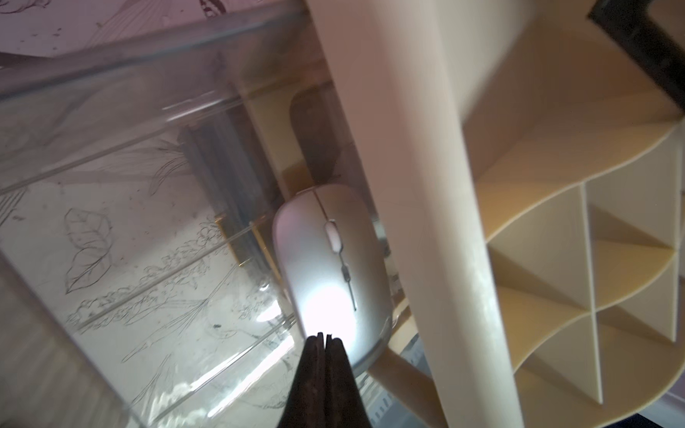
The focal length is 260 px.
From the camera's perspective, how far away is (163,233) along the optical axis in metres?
0.241

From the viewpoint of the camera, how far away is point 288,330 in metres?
0.328

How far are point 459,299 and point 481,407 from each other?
4.7 cm

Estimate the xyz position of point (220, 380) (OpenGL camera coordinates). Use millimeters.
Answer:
(-136, -172, -283)

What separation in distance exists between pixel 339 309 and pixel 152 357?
22.7 cm

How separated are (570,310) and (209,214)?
0.279 m

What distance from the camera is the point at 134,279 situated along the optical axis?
23.0cm

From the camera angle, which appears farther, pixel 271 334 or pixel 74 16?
pixel 271 334

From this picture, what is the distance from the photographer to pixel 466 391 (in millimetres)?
99

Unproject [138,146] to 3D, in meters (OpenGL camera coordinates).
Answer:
(-0.188, 0.058, -0.224)

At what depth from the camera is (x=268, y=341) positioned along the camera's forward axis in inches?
12.35

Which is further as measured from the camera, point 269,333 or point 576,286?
point 269,333

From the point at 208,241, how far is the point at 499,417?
0.859 ft

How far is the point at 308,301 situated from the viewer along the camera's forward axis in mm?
130

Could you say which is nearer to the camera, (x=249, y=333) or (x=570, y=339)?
(x=570, y=339)

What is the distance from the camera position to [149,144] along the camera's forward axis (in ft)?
0.750

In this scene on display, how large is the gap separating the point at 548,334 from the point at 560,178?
0.056 meters

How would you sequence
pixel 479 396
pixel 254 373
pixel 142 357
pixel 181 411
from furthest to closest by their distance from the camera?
1. pixel 254 373
2. pixel 181 411
3. pixel 142 357
4. pixel 479 396

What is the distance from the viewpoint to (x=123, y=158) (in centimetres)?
21.8

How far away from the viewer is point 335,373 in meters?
0.075

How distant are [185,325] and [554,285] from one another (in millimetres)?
298

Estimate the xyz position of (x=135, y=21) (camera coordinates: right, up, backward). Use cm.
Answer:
(-18.6, 16.2, -21.5)

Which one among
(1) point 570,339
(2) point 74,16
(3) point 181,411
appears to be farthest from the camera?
(3) point 181,411
